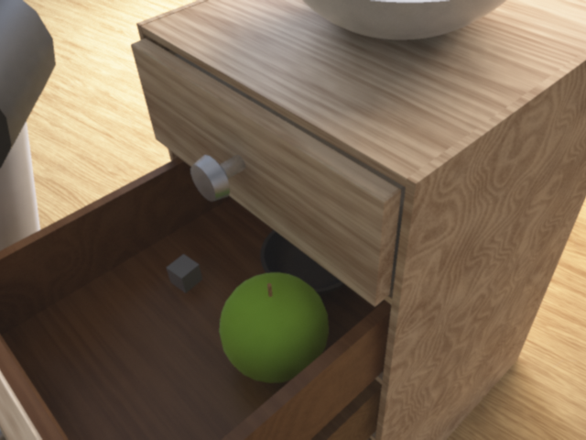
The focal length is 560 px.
front-most of pixel <499, 71>, the block at <184, 273>: Pixel <499, 71>
distance from the block at <184, 273> to pixel <287, 216>: 128 mm
depth reading for pixel <342, 368>: 323 mm
distance camera to pixel <442, 188>: 269 mm
pixel <471, 88> distance to camera: 302 mm
depth to pixel <287, 216>: 329 mm
direct distance pixel <499, 71>–pixel <294, 411>: 221 mm
